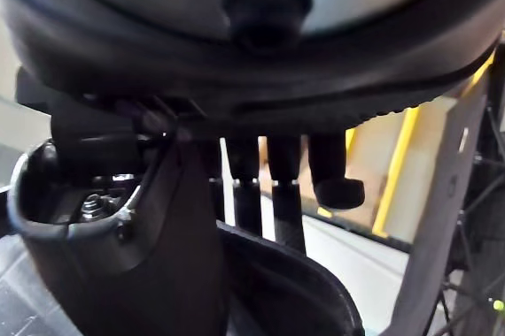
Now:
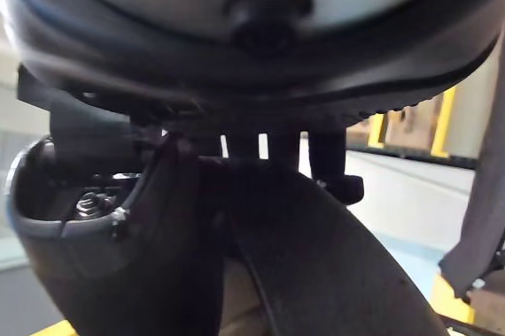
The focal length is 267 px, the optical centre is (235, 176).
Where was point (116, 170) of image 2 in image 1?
moved
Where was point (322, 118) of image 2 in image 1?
on the gripper
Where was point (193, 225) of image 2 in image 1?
moved
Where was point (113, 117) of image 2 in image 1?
moved
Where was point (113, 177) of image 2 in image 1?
moved
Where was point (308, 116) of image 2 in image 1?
on the gripper
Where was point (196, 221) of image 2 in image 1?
moved
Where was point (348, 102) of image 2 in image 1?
on the gripper
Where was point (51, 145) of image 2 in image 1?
on the gripper
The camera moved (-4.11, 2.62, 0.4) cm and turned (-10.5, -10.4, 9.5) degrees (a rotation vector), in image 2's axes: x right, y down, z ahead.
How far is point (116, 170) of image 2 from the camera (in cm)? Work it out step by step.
Match in image 1: it moved, so can't triangulate
Depth by eye ≈ 6.8 cm
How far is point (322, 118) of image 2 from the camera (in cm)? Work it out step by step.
Match in image 1: it moves with the camera, so can't triangulate
Depth by eye ≈ 7.7 cm
